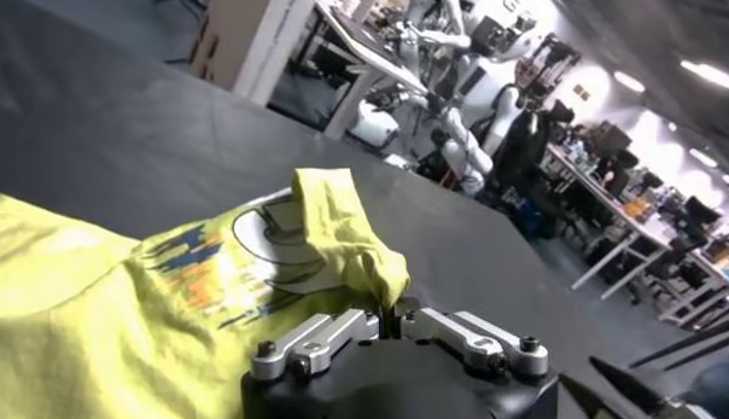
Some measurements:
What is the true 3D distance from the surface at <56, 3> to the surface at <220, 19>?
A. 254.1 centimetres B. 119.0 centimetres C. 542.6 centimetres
B
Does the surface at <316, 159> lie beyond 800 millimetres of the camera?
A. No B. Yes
A
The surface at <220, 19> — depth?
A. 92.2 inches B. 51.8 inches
B
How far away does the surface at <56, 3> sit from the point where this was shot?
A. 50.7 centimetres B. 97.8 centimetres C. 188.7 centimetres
C
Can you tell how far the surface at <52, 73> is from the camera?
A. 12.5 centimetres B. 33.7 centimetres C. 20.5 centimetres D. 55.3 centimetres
B
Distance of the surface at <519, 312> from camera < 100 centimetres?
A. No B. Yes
B
